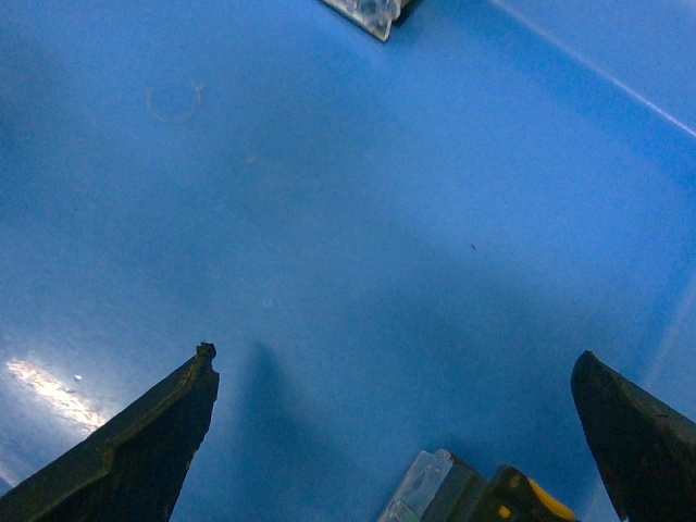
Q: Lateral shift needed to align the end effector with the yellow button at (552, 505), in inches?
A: Something like 1.4 in to the right.
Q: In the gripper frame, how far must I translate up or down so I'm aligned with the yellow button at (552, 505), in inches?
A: 0.9 in down in the tool frame.
